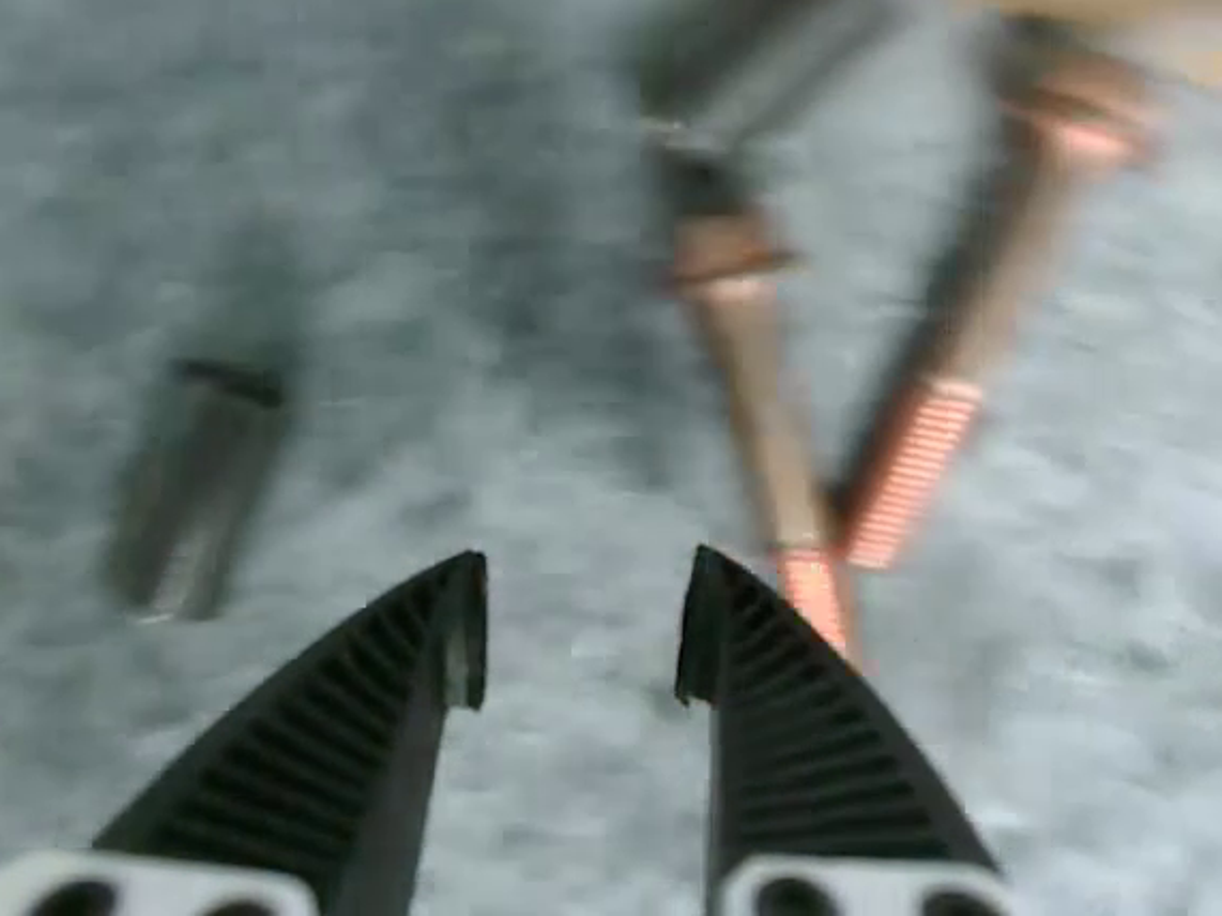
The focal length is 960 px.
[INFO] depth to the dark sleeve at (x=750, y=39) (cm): 12.4
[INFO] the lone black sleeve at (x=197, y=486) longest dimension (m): 0.039
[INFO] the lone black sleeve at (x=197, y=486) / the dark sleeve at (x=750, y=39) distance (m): 0.095
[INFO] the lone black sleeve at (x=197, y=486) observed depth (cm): 13.3
